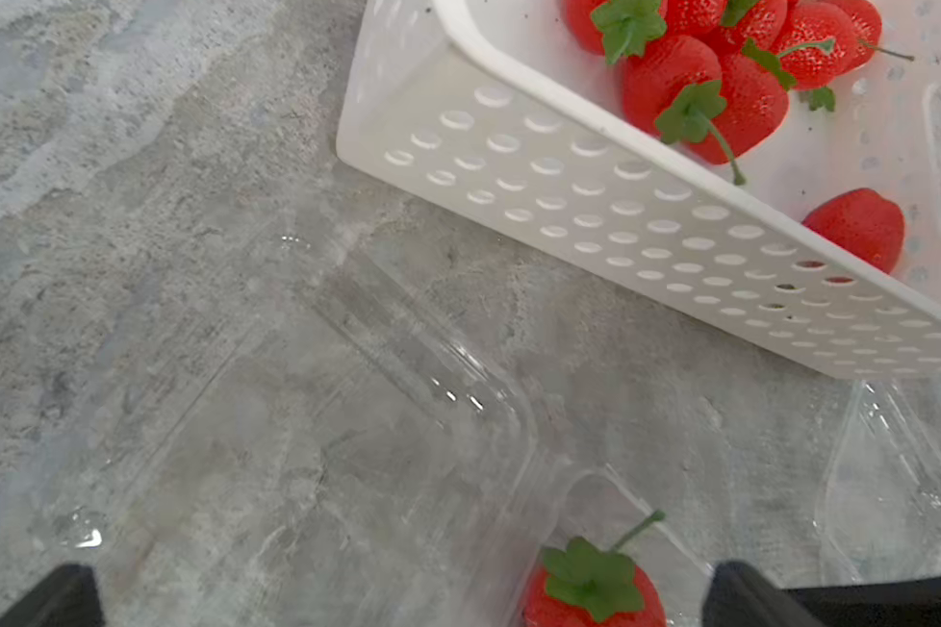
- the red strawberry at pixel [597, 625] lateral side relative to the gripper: Right
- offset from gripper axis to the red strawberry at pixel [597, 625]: Right 5.3 cm / down 8.5 cm
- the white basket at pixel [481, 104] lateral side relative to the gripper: Right
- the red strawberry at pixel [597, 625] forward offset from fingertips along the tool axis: 4.9 cm
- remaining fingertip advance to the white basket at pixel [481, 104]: 8.0 cm
